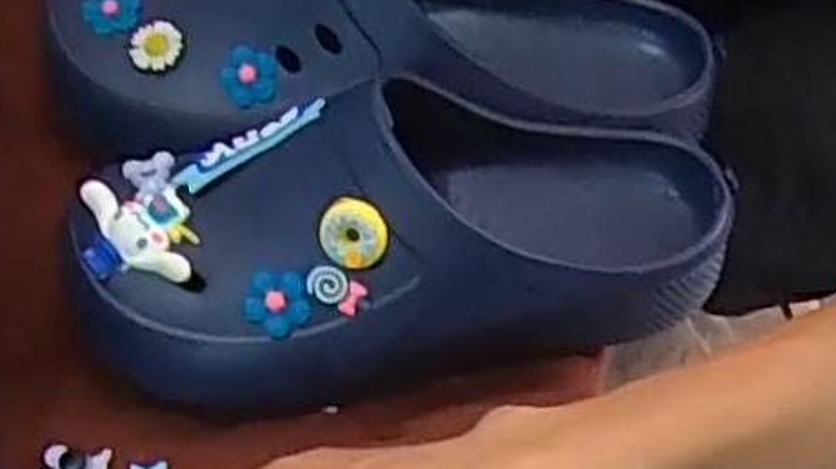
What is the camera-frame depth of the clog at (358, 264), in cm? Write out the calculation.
Edge pixels: (75, 301), (719, 165)
True span across the view: about 25.6 cm
Apparent span = sqrt((719 - 75)^2 + (301 - 165)^2) = 658 px
Focal length: about 1090 px
Distance from the camera = focal length * true span / apparent span = 1090 * 25.6 / 658 = 42.4 cm
